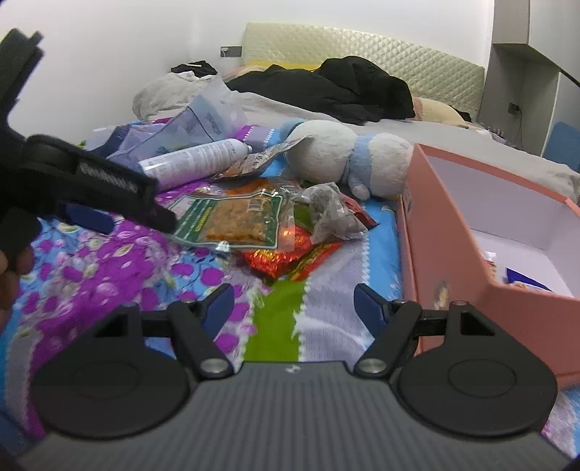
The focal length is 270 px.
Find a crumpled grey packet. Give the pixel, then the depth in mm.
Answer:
(330, 214), 309 mm

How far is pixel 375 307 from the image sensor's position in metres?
0.10

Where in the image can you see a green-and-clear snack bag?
[236,221]

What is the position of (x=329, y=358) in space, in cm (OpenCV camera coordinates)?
(2.7, 10.4, 19.1)

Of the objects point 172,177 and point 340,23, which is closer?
point 172,177

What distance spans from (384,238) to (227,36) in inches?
81.59

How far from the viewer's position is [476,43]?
4.425 ft

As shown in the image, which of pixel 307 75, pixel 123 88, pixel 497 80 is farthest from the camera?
pixel 497 80

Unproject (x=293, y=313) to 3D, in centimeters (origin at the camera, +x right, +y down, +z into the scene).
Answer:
(-0.2, 7.8, 22.7)

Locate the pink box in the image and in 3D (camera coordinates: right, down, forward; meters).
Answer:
[446,254], at (0.109, 0.021, 0.172)

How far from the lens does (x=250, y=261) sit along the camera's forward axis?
0.879ft

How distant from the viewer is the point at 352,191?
1.395 ft

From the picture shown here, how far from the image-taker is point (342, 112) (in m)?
0.71

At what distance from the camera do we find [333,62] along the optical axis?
0.84 m

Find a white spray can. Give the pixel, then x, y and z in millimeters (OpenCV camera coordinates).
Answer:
(196, 159), at (-164, -107, 417)

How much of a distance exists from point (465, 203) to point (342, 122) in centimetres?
41.4

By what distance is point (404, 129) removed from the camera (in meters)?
0.71

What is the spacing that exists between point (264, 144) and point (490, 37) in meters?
2.14

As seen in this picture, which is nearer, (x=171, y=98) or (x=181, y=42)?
(x=171, y=98)

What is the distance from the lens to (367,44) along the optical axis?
1512 millimetres

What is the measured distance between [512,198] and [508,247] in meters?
0.08
